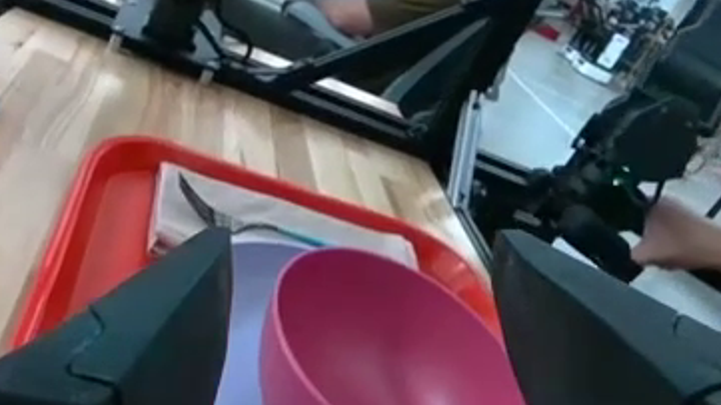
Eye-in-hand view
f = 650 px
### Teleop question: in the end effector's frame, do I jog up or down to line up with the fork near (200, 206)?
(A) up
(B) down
B

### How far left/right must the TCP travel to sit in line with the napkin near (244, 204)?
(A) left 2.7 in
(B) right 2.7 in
A

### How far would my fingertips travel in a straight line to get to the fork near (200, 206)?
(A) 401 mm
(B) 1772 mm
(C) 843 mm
A

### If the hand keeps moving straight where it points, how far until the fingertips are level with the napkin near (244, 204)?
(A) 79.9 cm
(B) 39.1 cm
B

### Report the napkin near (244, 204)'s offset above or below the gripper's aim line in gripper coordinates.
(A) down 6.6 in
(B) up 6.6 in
A

